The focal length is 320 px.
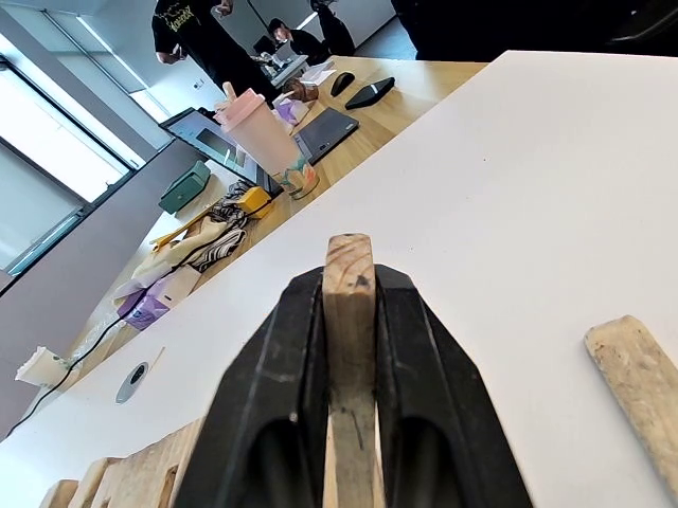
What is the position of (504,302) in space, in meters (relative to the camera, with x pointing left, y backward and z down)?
(-0.097, -0.196, 0.022)

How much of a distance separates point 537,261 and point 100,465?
0.416m

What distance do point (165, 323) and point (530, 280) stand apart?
50.9 centimetres

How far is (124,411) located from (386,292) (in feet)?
1.545

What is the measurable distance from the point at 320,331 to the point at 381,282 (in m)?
0.020

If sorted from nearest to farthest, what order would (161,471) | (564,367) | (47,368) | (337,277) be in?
1. (337,277)
2. (564,367)
3. (161,471)
4. (47,368)

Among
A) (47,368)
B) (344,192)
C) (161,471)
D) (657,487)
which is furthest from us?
(47,368)

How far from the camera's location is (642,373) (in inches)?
5.18

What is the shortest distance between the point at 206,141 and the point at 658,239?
30.74 inches

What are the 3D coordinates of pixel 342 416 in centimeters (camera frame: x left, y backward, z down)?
(0.1, -8.8, 4.2)

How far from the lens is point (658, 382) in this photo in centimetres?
12.7

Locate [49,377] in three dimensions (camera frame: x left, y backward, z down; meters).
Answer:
(0.635, -0.686, 0.241)

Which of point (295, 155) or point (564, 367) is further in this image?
point (295, 155)

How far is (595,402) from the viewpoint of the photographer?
5.48 inches

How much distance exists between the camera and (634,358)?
13.6 cm

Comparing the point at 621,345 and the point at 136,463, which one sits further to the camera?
the point at 136,463

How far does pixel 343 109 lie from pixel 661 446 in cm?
84.3

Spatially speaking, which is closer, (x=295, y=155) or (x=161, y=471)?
(x=161, y=471)

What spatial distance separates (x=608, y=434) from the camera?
0.427 ft

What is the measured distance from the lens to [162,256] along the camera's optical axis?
23.33 inches

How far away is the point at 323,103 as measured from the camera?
100.9 cm

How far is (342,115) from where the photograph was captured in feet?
2.462

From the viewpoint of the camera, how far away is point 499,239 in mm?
229
